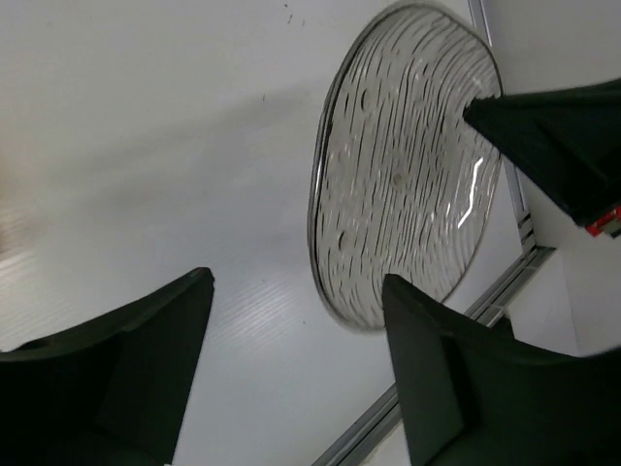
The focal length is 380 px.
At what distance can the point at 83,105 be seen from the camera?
0.838 feet

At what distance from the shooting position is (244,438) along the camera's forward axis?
333mm

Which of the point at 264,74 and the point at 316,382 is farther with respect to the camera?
the point at 316,382

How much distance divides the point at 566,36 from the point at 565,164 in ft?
1.437

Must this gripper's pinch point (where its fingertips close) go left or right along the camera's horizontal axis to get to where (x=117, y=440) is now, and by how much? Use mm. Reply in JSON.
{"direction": "left", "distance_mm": 36}

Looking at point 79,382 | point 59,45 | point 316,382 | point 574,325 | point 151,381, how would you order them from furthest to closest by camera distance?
1. point 574,325
2. point 316,382
3. point 59,45
4. point 151,381
5. point 79,382

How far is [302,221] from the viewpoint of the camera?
360mm

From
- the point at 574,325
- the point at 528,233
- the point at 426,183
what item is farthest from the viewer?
the point at 574,325

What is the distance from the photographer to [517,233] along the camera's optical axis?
60.2 centimetres

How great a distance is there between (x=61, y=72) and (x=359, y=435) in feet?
1.395

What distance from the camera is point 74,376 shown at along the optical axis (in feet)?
0.218

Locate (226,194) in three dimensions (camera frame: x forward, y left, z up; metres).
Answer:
(0.316, 0.070, 0.035)

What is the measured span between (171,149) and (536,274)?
23.22 inches

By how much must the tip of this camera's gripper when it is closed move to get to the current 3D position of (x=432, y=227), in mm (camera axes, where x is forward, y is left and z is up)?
(54, -71, 21)

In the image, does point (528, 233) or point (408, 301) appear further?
point (528, 233)

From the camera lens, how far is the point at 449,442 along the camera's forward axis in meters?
0.079

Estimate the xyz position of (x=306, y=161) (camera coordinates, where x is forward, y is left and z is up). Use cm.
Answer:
(36.0, 0.4, 7.1)

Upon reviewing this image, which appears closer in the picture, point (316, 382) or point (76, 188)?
point (76, 188)

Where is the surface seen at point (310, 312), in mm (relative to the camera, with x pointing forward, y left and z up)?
(368, 0, -73)

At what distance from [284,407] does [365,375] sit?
10.3cm

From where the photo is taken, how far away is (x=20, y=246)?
0.238m

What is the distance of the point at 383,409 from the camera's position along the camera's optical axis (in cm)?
43.3

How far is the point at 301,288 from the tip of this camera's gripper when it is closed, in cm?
21.5

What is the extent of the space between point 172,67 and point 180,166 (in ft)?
0.245

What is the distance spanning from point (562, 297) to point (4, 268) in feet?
2.562

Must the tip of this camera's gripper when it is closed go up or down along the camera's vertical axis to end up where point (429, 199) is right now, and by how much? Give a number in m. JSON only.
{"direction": "up", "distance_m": 0.036}

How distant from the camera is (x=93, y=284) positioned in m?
0.262
